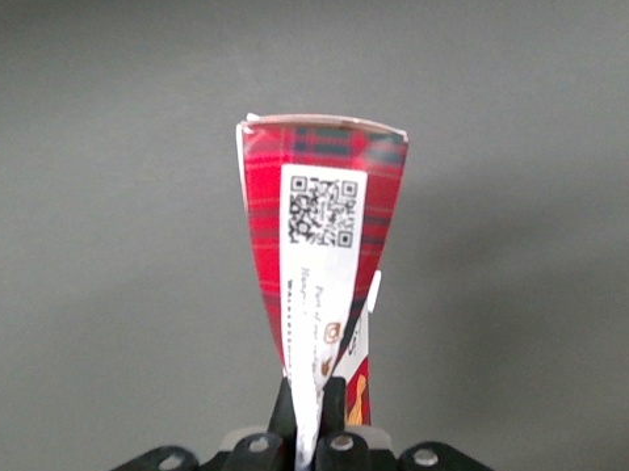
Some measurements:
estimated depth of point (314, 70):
423 mm
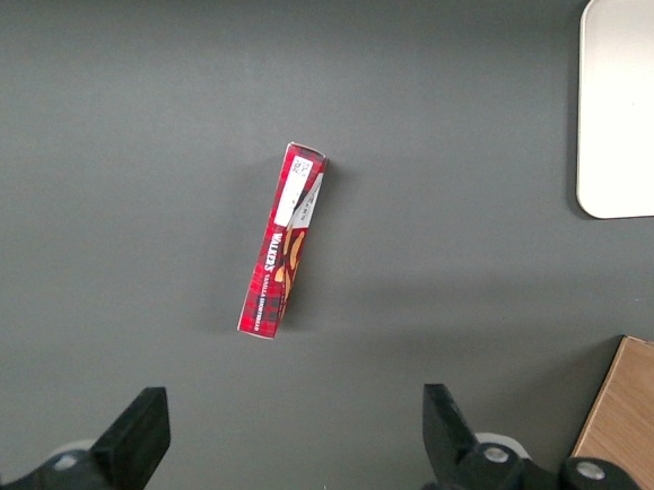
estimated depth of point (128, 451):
118 mm
